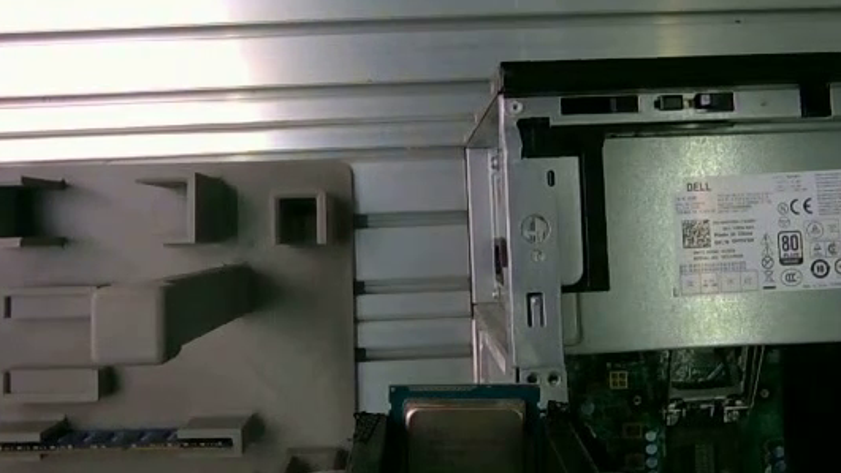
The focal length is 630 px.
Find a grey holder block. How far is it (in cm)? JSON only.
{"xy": [141, 320], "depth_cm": 23.0}
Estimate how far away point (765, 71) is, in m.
0.214
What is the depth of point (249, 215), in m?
0.372
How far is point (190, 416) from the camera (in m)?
0.365
